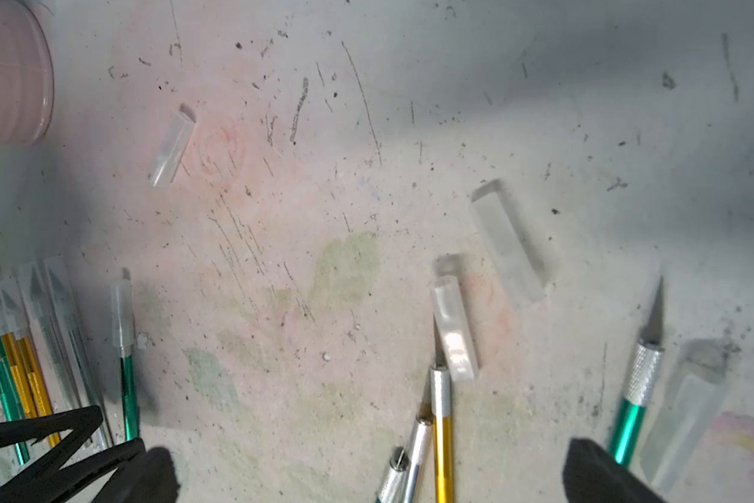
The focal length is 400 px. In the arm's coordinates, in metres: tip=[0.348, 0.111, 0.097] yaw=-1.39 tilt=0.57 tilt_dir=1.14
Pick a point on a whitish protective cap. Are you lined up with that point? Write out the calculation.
Whitish protective cap: at (170, 155)
Where the gripper would land: (452, 337)
Offset right in the image ≈ -0.160 m
Offset up in the image ≈ 0.068 m
Image right, in the arm's axes = (cos(yaw), sin(yaw)) = (cos(-1.39), sin(-1.39)) = (0.180, -0.984)
Image up, in the arm's axes = (-sin(yaw), cos(yaw)) = (0.984, 0.180)
Move = offset right × image right + offset up × image up = -0.160 × (0.180, -0.984) + 0.068 × (0.984, 0.180) = (0.038, 0.170) m
Goal = tip + move = (0.348, 0.111) + (0.038, 0.170) = (0.386, 0.281) m
Distance to move = √(0.038² + 0.170²) = 0.174 m
Lined up (within 0.02 m)? 0.174 ≥ 0.02, so no
